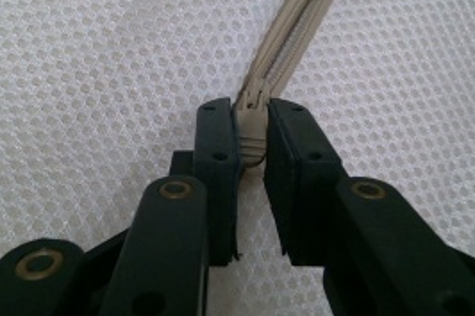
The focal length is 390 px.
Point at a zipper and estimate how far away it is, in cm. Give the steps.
Position in the image: (302, 11)
Endpoints: (273, 22), (310, 40)
Size in pixels = √((310 - 273)² + (40 - 22)²) = 41 px
Physical size ≈ 1.4 cm
Distance from the camera = focal length × physical size / size in pixels = 390 × 1.4 / 41 = 13.3 cm
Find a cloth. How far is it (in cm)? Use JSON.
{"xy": [49, 34], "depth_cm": 11.5}
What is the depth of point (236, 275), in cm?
11.1
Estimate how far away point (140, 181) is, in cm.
10.7
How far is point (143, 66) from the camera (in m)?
0.118
